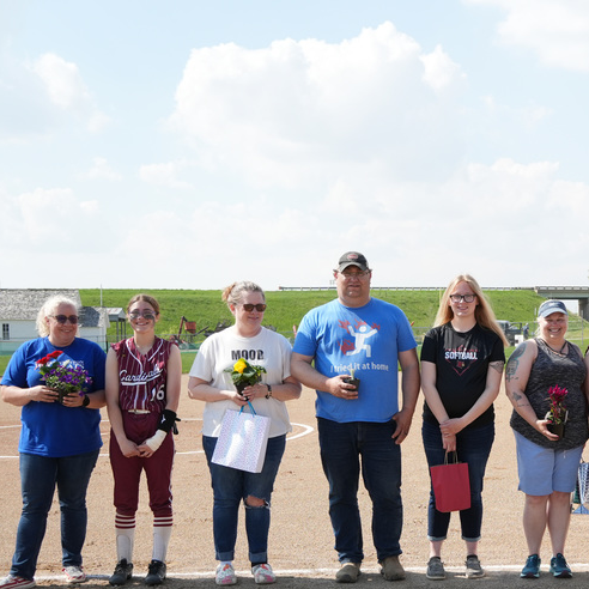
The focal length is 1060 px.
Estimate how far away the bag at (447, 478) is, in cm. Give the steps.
Opposite edges: (446, 451), (455, 510)
Real size ≈ 33.6 cm
Apparent size = sqrt((455 - 446)^2 + (510 - 451)^2) = 60 px
Depth = focal length * real size / apparent size = 1060 * 33.6 / 60 = 593.6 cm
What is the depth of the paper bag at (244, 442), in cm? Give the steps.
Opposite edges: (250, 403), (233, 468)
Real size ≈ 36.6 cm
Apparent size = sqrt((250 - 233)^2 + (468 - 403)^2) = 67 px
Depth = focal length * real size / apparent size = 1060 * 36.6 / 67 = 579.0 cm
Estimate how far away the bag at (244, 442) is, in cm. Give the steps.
Opposite edges: (249, 402), (232, 468)
Real size ≈ 36.8 cm
Apparent size = sqrt((249 - 232)^2 + (468 - 402)^2) = 68 px
Depth = focal length * real size / apparent size = 1060 * 36.8 / 68 = 573.6 cm
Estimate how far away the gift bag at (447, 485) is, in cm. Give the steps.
Opposite edges: (446, 451), (455, 510)
Real size ≈ 33.6 cm
Apparent size = sqrt((455 - 446)^2 + (510 - 451)^2) = 60 px
Depth = focal length * real size / apparent size = 1060 * 33.6 / 60 = 593.6 cm
